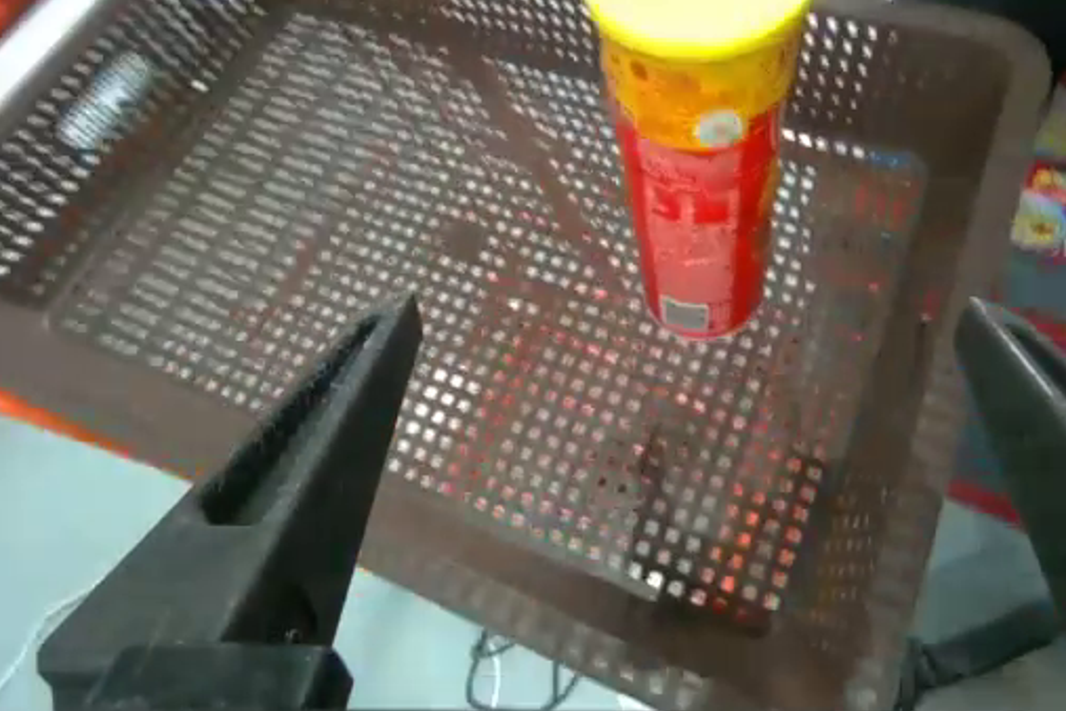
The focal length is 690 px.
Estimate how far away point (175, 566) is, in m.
0.073
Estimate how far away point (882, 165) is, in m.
0.402
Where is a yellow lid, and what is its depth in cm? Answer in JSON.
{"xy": [678, 13], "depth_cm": 18.4}
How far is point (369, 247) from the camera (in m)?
0.414
